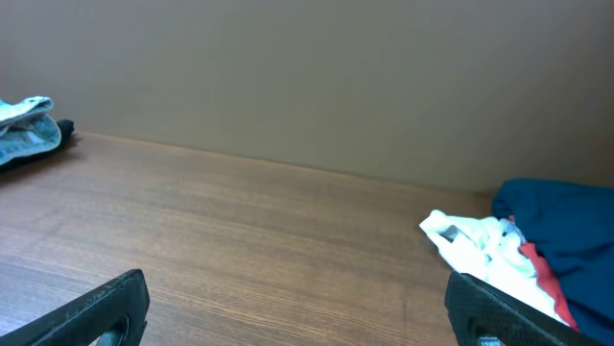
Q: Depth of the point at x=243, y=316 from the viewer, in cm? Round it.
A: 30 centimetres.
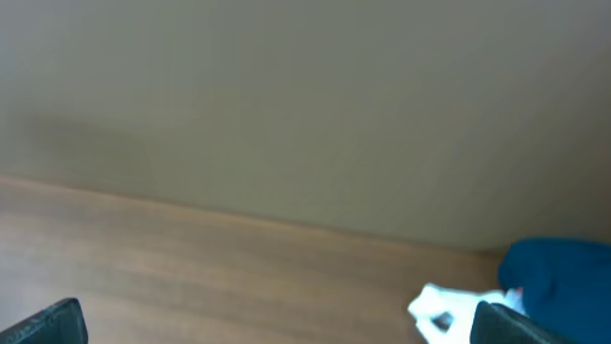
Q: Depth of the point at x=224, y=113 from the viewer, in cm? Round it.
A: 59 centimetres.
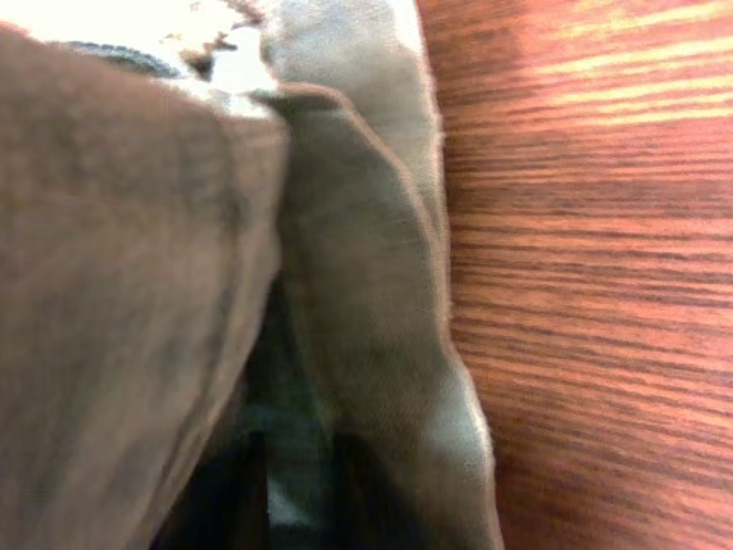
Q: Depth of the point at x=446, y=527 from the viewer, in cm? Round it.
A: 9 centimetres.
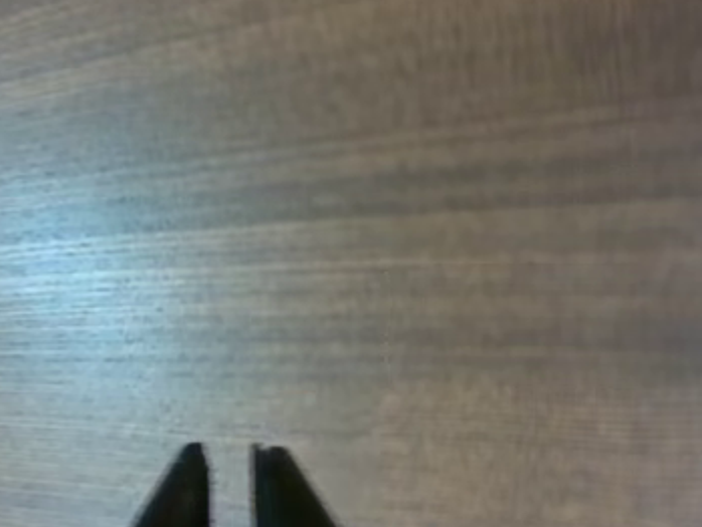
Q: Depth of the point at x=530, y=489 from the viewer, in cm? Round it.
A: 20 centimetres.
